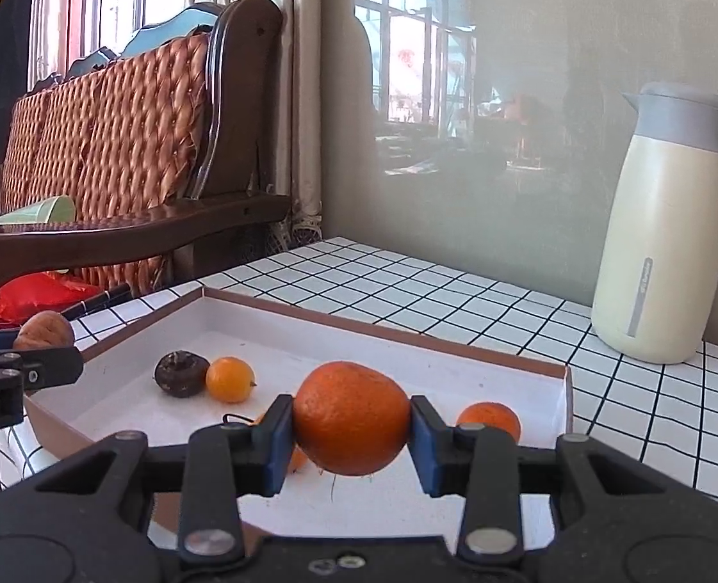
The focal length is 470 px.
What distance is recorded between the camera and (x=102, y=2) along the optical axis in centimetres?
156.0

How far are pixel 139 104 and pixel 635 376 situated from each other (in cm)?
88.4

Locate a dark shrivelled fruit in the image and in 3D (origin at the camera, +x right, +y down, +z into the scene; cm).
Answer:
(180, 374), at (-13.3, 6.2, 33.9)

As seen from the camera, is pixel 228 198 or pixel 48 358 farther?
pixel 228 198

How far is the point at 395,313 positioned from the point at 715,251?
1.118 ft

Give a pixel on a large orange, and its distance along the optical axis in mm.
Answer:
(352, 419), 122 mm

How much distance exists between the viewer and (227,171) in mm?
714

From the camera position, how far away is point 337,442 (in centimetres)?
12.1

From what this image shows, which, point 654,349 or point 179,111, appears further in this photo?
point 179,111

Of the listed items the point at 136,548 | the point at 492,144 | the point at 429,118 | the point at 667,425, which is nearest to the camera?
the point at 136,548

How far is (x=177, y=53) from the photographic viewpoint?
2.343 feet

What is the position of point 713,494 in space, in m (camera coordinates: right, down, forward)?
(0.246, 0.139, 0.242)

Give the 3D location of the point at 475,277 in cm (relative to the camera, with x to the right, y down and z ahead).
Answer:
(15.3, -1.9, 61.9)

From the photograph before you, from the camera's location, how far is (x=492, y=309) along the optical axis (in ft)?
1.726

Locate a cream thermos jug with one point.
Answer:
[665, 236]

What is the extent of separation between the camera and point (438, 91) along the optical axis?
2.081 ft

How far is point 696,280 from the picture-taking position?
37.3 cm

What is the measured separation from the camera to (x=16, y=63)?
5.294 ft

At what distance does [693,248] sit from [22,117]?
2.008 m

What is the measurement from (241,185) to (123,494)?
2.376 feet
